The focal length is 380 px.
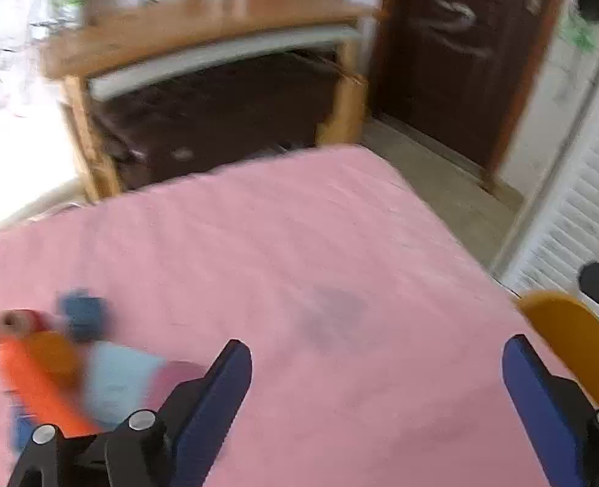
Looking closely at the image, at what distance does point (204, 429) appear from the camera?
0.265 ft

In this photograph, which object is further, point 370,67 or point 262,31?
point 370,67

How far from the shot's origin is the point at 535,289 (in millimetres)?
999

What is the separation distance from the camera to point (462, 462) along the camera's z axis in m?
0.173

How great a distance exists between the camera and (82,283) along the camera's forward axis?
256 millimetres

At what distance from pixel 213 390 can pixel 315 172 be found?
0.290 meters

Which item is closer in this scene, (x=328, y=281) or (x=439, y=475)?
(x=439, y=475)

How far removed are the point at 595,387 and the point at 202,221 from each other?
0.522 meters

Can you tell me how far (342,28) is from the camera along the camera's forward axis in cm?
114.8

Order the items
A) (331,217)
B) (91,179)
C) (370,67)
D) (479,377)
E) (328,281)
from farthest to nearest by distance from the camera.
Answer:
1. (370,67)
2. (91,179)
3. (331,217)
4. (328,281)
5. (479,377)

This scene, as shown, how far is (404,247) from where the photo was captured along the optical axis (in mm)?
294

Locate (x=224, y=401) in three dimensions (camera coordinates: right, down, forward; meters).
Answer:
(-0.022, 0.042, 0.094)

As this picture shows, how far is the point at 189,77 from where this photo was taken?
1190 millimetres

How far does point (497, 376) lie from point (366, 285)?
0.113m

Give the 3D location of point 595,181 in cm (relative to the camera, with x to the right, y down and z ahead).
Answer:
(72.8, -16.2, 71.4)

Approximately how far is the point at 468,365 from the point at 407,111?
1.900m

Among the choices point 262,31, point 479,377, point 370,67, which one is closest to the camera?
point 479,377

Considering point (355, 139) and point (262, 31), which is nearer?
point (262, 31)

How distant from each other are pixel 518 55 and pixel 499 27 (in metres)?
0.154

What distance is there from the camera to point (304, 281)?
267 millimetres

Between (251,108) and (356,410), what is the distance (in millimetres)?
1047

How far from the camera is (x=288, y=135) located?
1.314m

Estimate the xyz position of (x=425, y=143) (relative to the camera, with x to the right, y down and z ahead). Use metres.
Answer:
(0.655, -0.538, 1.868)
